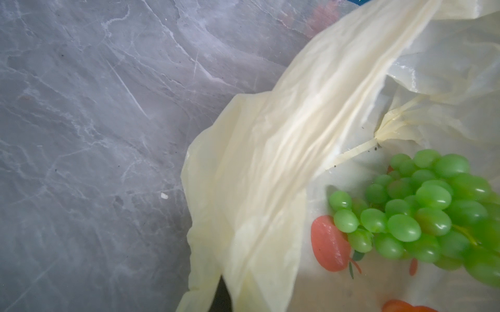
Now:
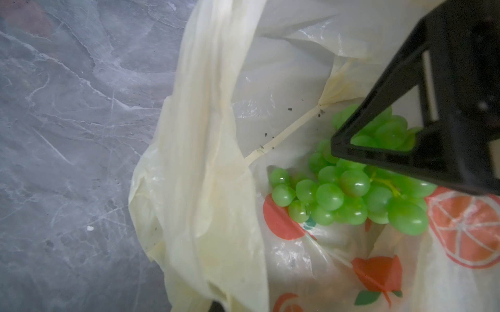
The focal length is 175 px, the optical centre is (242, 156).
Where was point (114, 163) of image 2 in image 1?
[194, 132]
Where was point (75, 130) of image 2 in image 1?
[155, 81]
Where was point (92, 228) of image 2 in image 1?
[166, 196]
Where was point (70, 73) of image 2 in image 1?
[152, 15]
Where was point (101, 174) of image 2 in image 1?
[179, 140]
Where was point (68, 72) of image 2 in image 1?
[150, 13]
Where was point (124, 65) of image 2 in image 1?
[210, 29]
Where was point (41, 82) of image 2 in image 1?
[119, 12]
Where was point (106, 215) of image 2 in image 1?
[182, 186]
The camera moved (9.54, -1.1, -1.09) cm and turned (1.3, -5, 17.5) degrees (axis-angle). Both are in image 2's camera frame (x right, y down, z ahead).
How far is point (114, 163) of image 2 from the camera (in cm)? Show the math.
Match in image 1: (194, 132)
Lens distortion: small
Without the rotation = (194, 132) rotated by (-1.3, 5, -17.5) degrees = (206, 149)
Parallax in x = 206 - 114 = 92 px
Pixels from centre = 206 - 242 = -36 px
Depth = (focal length * move right - pixels from centre * move ahead) / parallax = (175 * 9.54 - (-36) * (-1.09)) / 92 = (1669.5 - 39.24) / 92 = 1630.26 / 92 = 17.7 cm
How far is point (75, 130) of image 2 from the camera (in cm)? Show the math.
Match in image 1: (155, 81)
Lens distortion: small
Without the rotation = (155, 81) rotated by (-1.3, 5, -17.5) degrees = (157, 114)
Parallax in x = 157 - 75 = 82 px
Pixels from centre = 157 - 242 = -85 px
Depth = (focal length * move right - pixels from centre * move ahead) / parallax = (175 * 9.54 - (-85) * (-1.09)) / 82 = (1669.5 - 92.65) / 82 = 1576.85 / 82 = 19.2 cm
